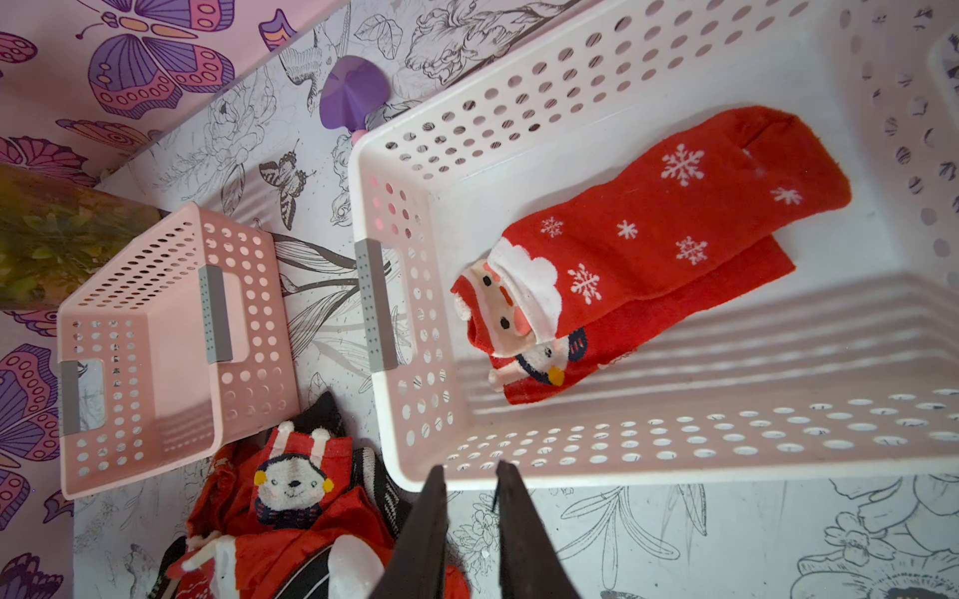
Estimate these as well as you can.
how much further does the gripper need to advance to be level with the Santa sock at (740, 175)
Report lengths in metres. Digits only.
0.122
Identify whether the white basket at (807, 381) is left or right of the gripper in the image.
right
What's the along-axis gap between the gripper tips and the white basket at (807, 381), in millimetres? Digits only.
84
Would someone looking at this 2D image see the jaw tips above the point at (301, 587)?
yes
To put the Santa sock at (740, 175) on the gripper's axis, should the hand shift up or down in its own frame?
up
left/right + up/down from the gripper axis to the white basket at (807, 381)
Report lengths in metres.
right: 0.184, down: 0.035
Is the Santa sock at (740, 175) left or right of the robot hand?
right
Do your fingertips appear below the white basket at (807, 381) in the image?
yes
